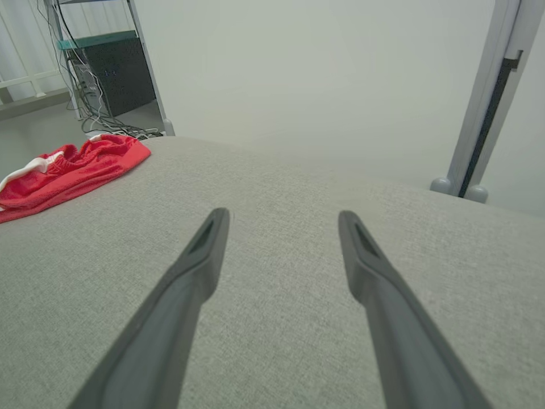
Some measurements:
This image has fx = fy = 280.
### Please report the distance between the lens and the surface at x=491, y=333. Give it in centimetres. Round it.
18

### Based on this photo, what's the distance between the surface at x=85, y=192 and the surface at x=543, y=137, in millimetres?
755

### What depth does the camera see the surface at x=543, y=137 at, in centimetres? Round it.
46

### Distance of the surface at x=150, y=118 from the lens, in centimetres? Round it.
231

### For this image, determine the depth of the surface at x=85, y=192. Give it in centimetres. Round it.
41

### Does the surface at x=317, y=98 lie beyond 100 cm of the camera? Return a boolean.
false

